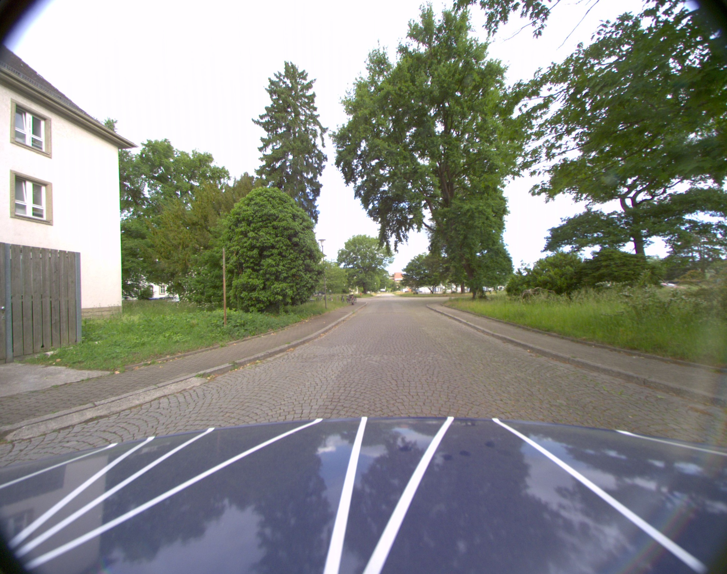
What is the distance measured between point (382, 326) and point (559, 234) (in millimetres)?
19869

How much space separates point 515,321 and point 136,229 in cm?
3469

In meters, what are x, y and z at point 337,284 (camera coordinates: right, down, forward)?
(-6.00, -1.08, 55.15)

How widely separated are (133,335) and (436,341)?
29.5 ft

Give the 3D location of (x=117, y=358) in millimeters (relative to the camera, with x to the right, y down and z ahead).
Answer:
(-5524, 1519, 5693)

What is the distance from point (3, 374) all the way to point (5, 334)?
83cm

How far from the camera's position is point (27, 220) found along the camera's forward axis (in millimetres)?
12465

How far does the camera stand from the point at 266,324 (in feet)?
33.2

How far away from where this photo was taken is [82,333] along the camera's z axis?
683cm

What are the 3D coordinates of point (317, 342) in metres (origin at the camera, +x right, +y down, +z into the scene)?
(-1.70, 1.87, 9.07)

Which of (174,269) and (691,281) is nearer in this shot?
(691,281)

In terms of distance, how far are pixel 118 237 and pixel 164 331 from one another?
14.7 meters

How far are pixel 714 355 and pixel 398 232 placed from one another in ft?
99.2

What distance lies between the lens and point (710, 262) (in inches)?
3062

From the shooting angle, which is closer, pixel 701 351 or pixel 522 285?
pixel 701 351

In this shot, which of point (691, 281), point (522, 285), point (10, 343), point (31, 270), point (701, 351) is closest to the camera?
point (701, 351)

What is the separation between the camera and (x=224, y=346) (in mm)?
7516

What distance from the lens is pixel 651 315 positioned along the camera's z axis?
659 cm

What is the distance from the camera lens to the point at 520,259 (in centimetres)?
1784

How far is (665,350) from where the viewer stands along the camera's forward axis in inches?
206

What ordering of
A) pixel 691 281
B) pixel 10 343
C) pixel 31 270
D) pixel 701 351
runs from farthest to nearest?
pixel 691 281 → pixel 31 270 → pixel 10 343 → pixel 701 351

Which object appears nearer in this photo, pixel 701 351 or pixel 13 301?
pixel 701 351

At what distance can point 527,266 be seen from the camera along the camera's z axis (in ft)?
57.8
